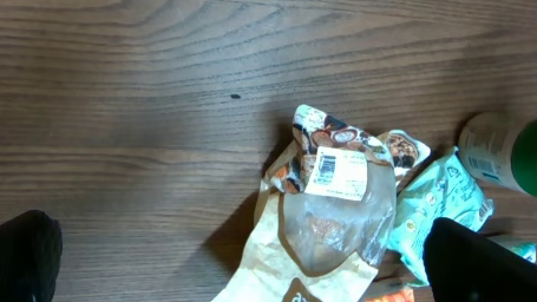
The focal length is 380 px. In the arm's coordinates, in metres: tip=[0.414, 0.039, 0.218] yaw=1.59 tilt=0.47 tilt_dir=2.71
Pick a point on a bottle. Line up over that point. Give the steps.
Bottle: pixel (531, 157)
Going straight down, the gripper lands at: (177, 130)
Gap right in the picture ~ 0.277 m
Gap up in the picture ~ -0.017 m
Picture right, in the arm's axes = (cos(yaw), sin(yaw)) = (cos(1.59), sin(1.59)) = (-0.019, 1.000)
Picture up, in the arm's axes = (-sin(yaw), cos(yaw)) = (-1.000, -0.019)
Move = gap right * picture right + gap up * picture up = 0.277 * (-0.019, 1.000) + (-0.017) * (-1.000, -0.019) = (0.012, 0.277) m
New position = tip + move = (0.414, 0.039) + (0.012, 0.277) = (0.426, 0.316) m
Distance to move = sqrt(0.012**2 + 0.277**2) = 0.277 m
Lined up already (within 0.02 m)? 0.277 >= 0.02, so no
